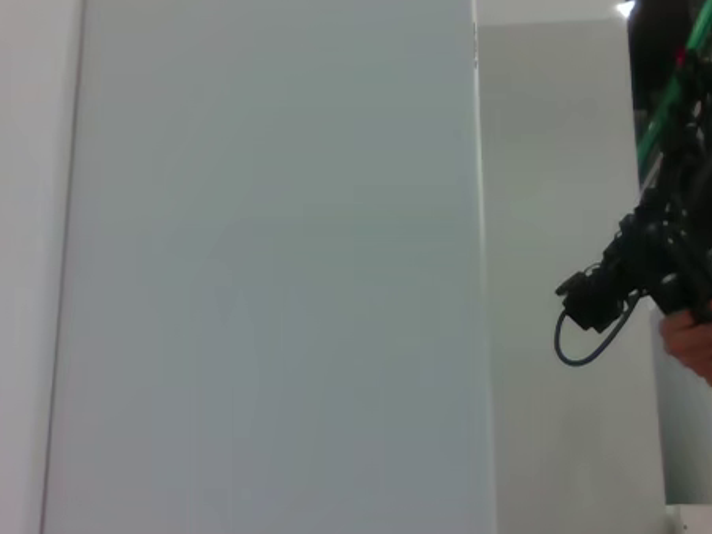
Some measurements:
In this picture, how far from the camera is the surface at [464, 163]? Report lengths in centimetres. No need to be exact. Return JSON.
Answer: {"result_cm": 89}
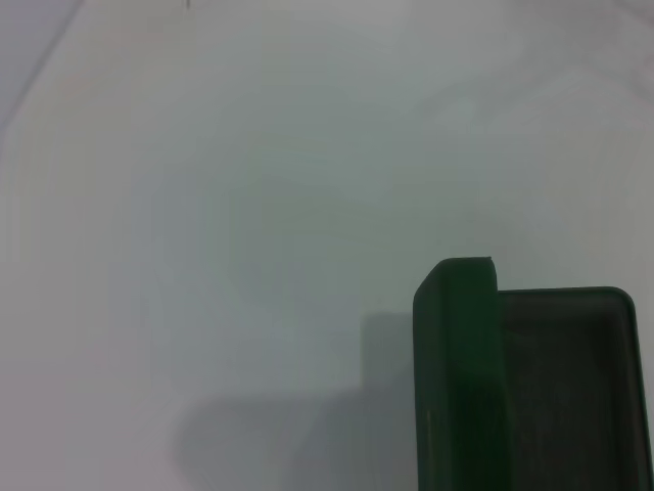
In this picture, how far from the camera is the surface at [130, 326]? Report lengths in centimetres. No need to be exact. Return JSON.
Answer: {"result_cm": 33}
